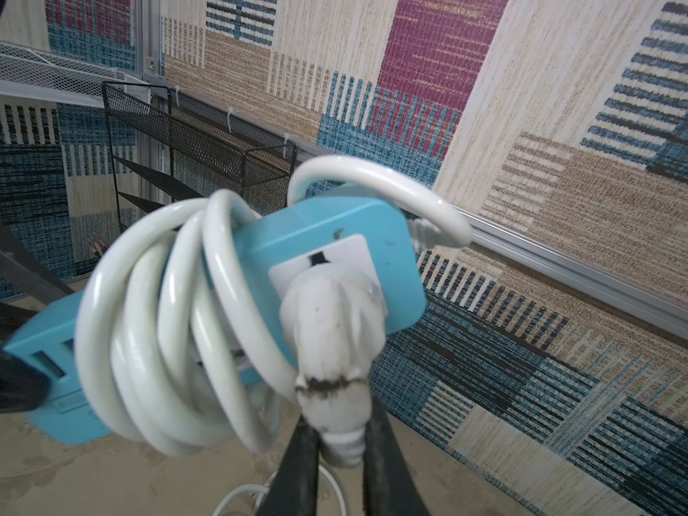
deeper object, the point at (57, 354) vs the point at (535, 464):
the point at (535, 464)
distance from camera to the point at (145, 193):
72.4 centimeters
the point at (517, 346) camera depth:
45.9 centimeters
estimated depth of the point at (481, 427):
52.0 centimeters
the point at (315, 457) distance to camera:
7.0 centimeters
distance camera to the point at (72, 235):
63.0 centimeters
